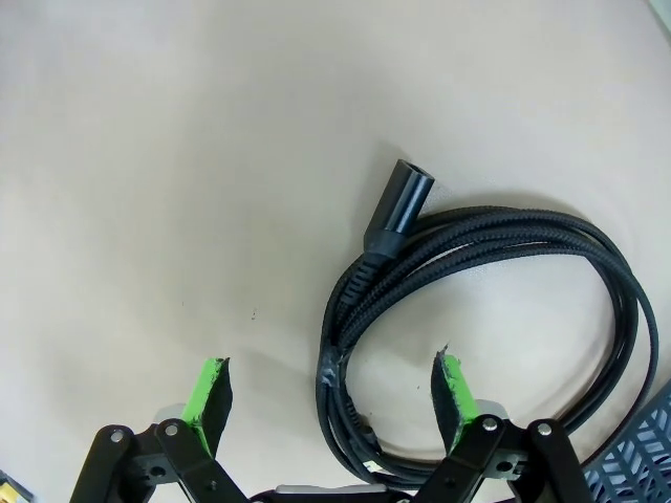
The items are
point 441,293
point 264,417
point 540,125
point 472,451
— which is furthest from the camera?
point 264,417

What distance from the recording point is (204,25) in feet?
0.357

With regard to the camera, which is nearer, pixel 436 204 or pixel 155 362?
pixel 436 204

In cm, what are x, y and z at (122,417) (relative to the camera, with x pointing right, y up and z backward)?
(-12.3, -9.1, -18.0)

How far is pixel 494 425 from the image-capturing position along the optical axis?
0.091 m

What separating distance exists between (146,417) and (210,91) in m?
0.170

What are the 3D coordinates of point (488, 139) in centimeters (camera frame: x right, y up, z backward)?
(5.5, 4.3, -12.4)

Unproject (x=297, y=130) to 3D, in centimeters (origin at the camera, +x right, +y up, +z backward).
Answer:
(-1.3, 4.4, -12.4)

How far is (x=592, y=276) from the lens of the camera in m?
0.146

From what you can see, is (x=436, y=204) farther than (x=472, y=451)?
Yes

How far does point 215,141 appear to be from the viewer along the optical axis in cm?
12.5

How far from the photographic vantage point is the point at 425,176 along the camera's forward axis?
0.367ft

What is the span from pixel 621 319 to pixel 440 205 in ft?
0.381

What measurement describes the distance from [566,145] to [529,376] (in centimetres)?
11.3

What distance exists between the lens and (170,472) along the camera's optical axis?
8.6 cm

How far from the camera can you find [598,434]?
0.631 ft

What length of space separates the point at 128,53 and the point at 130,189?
53 mm

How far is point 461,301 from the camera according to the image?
0.491 ft

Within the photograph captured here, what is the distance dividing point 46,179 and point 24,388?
0.152 metres

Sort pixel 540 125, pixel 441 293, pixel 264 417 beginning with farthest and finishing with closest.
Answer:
pixel 264 417 → pixel 441 293 → pixel 540 125

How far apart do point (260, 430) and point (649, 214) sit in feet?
0.725

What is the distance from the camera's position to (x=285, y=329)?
0.155 meters
